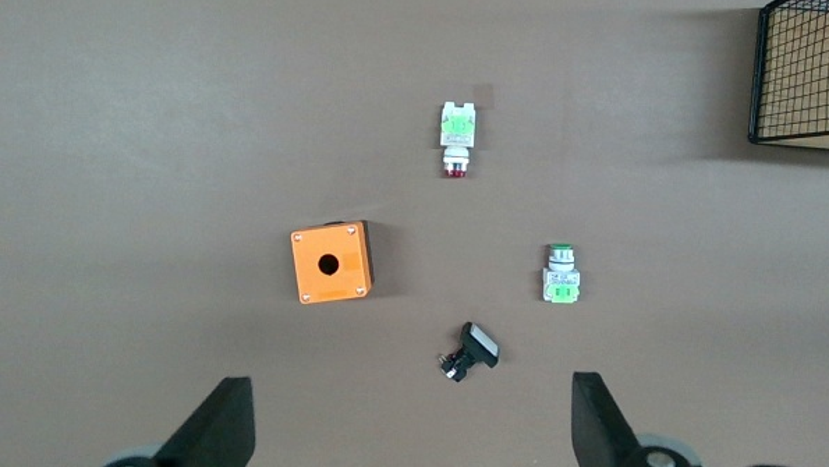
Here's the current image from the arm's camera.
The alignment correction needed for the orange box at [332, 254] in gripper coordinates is 11 centimetres to the left and 5 centimetres down.
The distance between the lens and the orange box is 57 centimetres.
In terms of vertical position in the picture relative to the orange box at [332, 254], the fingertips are further down.
